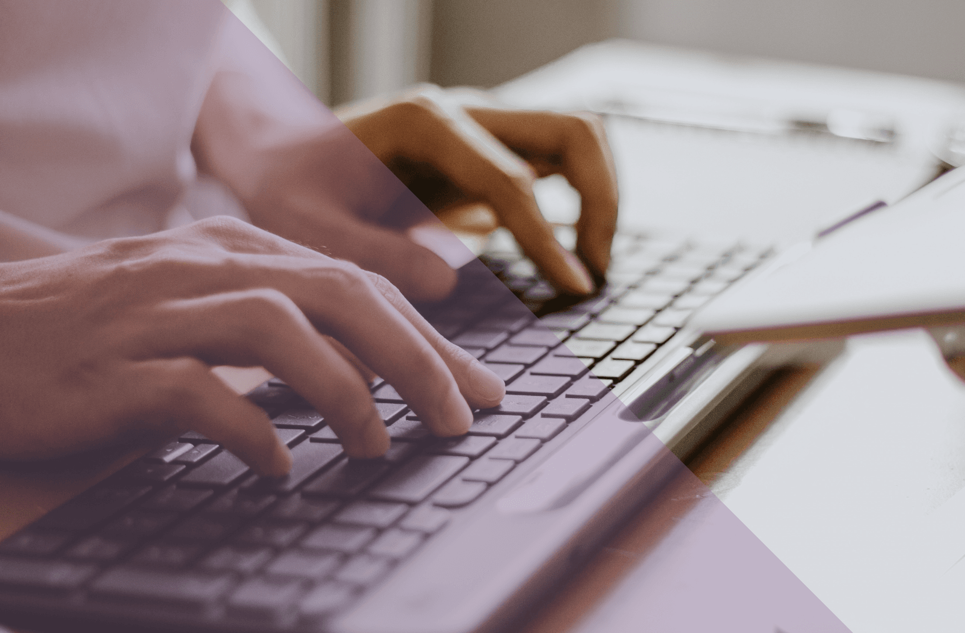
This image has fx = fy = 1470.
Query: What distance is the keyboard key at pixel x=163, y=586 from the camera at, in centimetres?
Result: 29.5
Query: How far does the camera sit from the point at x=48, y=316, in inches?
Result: 14.0
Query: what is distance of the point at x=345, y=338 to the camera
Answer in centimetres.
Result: 35.4
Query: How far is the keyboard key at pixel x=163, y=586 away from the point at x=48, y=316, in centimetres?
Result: 9.0
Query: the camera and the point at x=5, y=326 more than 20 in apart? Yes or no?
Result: No.
